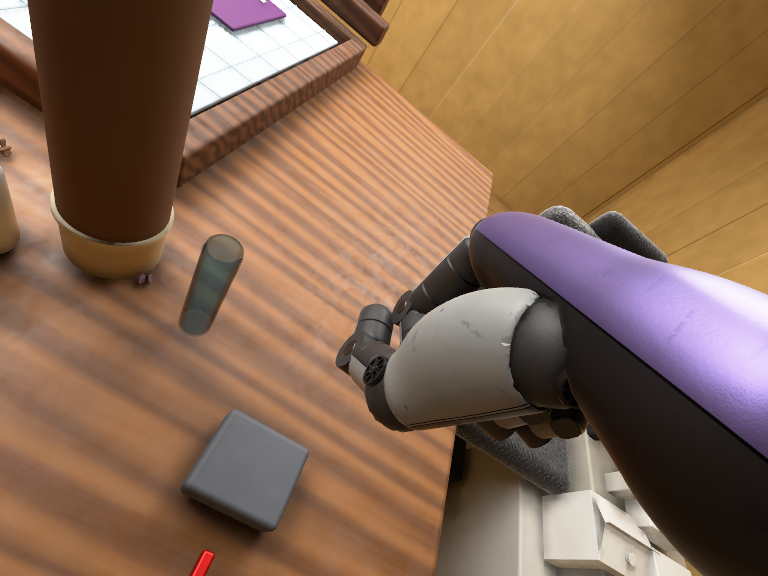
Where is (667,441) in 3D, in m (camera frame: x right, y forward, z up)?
(0.061, 0.077, -0.033)

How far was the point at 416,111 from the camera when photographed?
1384 mm

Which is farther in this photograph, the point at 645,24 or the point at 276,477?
the point at 645,24

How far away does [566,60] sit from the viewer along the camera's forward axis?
2.494 meters

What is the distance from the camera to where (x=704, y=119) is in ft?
8.187

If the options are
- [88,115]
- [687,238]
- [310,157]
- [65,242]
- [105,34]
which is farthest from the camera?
[687,238]

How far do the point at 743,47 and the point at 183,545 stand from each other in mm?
3515

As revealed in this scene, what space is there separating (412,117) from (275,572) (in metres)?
1.350

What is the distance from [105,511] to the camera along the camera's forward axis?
0.380 m

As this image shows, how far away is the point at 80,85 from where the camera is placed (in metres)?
0.287

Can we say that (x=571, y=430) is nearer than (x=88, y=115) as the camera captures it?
Yes

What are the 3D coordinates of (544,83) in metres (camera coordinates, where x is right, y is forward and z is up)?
(1.170, 2.617, 1.491)

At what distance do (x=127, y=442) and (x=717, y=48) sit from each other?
3.443 m

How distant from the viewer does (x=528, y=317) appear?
12.4 centimetres

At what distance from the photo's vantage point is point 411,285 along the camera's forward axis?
839 millimetres

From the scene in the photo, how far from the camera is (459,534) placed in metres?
1.265

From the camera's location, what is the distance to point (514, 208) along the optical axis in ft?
10.867

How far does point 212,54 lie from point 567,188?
118.25 inches

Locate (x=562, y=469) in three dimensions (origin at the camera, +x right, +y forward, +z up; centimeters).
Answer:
(56.8, 114.1, -57.7)

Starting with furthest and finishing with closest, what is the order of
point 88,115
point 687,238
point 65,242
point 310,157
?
point 687,238 > point 310,157 > point 65,242 > point 88,115

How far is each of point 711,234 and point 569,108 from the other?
4.259 feet

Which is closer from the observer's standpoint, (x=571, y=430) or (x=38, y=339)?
(x=571, y=430)

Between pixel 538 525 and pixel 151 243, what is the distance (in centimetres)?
130.6
